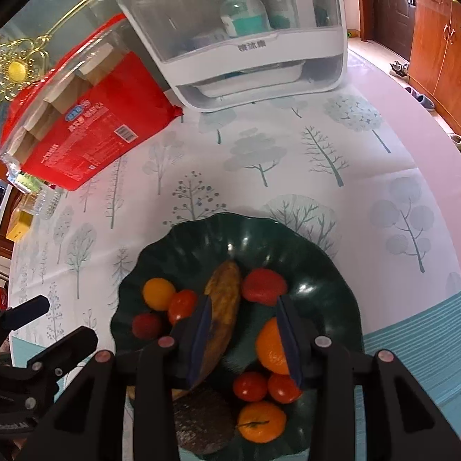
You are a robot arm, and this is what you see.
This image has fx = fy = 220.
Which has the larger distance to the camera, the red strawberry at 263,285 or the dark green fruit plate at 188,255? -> the dark green fruit plate
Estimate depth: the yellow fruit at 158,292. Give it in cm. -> about 18.5 cm
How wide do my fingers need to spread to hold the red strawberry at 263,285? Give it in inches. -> about 1.4 in
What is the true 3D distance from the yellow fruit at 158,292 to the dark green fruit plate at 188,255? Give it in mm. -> about 46 mm
